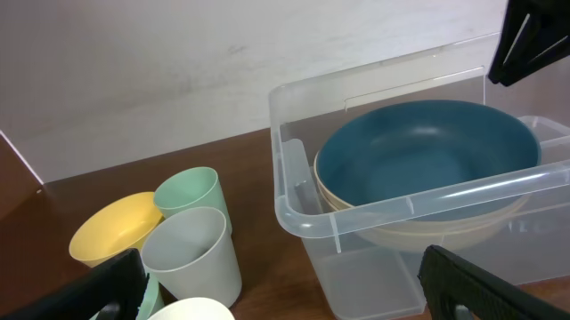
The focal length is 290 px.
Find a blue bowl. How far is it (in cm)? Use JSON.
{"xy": [420, 146], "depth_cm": 36.5}
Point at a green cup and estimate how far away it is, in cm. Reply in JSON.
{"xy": [191, 190], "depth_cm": 36.2}
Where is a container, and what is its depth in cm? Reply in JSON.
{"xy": [367, 268], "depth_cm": 20.1}
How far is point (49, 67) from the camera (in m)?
0.543
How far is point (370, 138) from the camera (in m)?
0.380
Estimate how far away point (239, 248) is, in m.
0.345
